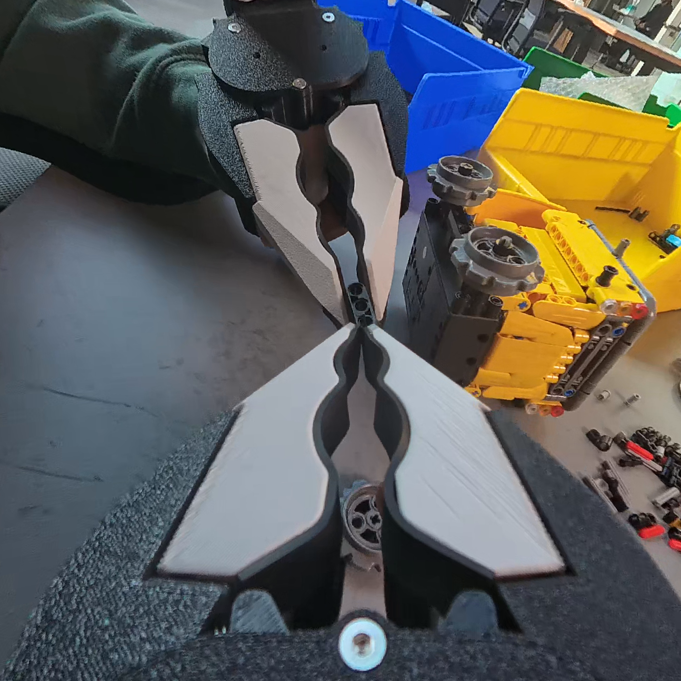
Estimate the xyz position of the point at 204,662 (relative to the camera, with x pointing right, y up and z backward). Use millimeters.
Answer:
(-16, -38, -48)

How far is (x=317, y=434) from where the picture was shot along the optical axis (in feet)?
0.29

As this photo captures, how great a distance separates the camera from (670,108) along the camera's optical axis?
28.18 inches

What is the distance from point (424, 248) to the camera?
0.25 meters

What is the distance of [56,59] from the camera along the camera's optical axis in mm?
284

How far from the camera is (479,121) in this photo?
515 mm

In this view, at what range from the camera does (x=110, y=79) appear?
0.933ft

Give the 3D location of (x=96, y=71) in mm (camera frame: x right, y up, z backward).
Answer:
(-147, 162, -285)

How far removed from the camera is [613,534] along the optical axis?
6.4cm

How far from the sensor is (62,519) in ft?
0.53

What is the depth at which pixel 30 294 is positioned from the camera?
0.764 feet

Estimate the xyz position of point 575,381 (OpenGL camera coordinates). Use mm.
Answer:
(136, -25, -232)
